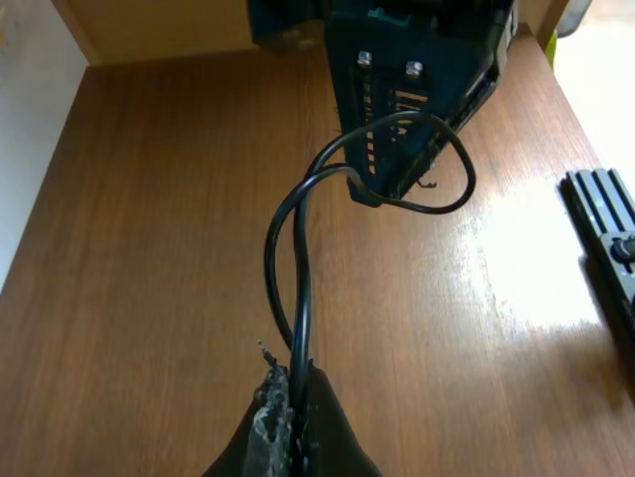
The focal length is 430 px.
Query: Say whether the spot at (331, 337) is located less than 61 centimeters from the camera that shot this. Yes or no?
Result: Yes
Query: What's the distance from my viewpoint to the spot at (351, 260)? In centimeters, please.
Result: 53.3 centimeters
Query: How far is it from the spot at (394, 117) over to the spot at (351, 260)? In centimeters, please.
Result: 36.7 centimeters
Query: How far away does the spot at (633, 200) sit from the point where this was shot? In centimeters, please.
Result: 53.1 centimeters
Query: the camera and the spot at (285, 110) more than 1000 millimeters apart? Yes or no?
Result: No
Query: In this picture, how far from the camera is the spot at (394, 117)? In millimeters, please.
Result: 173 millimeters
